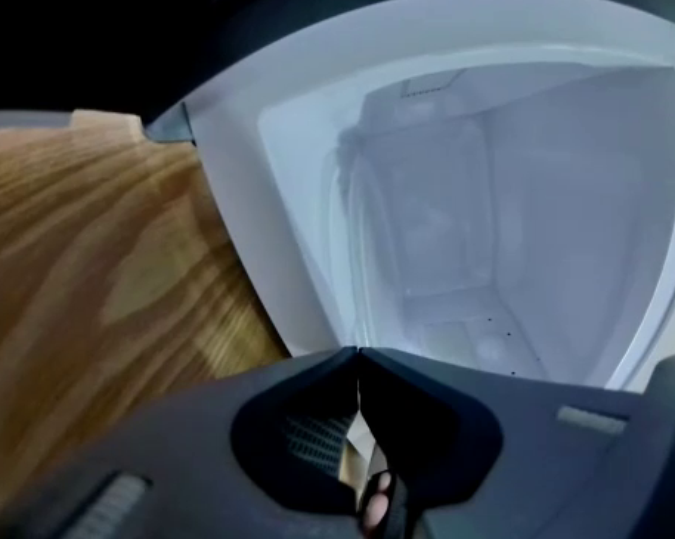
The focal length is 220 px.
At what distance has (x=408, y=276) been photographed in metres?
0.32

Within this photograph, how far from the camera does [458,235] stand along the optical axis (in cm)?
28.4

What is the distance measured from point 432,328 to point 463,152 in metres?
0.24

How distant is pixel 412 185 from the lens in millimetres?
268

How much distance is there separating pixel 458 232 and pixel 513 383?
0.27 m

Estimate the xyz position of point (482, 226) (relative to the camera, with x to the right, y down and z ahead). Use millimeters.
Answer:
(201, -56, 269)

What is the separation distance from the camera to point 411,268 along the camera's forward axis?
31.2cm

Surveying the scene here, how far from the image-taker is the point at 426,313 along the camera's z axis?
0.993ft

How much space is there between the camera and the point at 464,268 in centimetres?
29.8

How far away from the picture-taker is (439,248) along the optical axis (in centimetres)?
29.5

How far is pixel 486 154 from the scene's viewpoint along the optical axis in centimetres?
22.8

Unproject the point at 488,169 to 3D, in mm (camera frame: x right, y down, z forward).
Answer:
(197, -128, 235)

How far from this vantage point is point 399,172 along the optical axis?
0.860ft

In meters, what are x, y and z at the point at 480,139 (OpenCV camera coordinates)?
(0.184, -0.165, 0.223)
